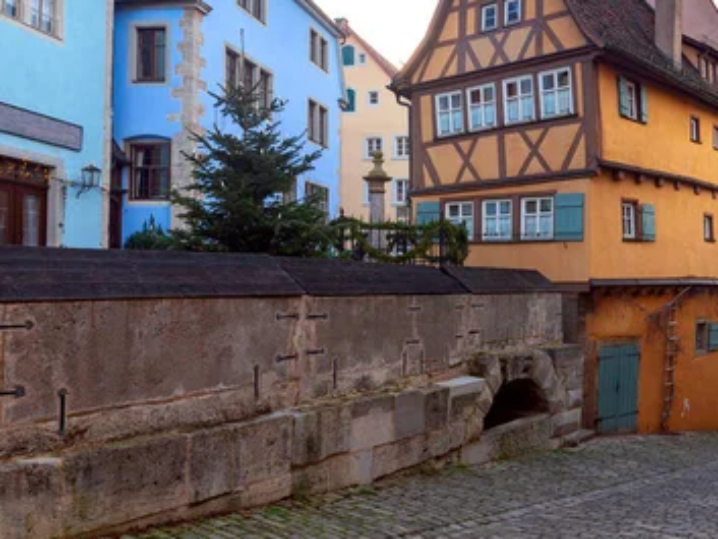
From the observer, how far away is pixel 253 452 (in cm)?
743

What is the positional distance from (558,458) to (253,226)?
5714 millimetres

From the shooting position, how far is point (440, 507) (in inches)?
327

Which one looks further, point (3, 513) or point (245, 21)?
point (245, 21)

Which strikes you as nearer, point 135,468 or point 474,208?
point 135,468

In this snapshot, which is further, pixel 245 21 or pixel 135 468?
pixel 245 21

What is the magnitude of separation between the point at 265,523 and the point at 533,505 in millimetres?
3277

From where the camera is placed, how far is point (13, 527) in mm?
5557

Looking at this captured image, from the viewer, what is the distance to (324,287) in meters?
8.88

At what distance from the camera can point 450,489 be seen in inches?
363

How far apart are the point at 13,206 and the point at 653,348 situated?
14303 mm

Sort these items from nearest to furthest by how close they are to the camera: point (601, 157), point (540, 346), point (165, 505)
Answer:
point (165, 505) → point (540, 346) → point (601, 157)

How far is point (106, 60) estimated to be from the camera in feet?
64.4

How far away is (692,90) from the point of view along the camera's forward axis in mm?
19387

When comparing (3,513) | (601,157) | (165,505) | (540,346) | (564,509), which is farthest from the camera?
(601,157)

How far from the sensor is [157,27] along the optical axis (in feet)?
72.8

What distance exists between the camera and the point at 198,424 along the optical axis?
23.8 feet

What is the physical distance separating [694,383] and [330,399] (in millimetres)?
14268

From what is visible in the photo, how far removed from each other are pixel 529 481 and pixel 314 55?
22.2 meters

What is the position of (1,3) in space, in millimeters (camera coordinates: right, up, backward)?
(-7085, 5299, -16922)

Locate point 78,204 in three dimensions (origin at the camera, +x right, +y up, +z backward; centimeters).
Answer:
(-625, 146, -1896)

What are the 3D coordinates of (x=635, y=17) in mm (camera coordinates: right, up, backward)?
(7173, 6542, -20964)

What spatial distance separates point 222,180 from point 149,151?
10.8 meters
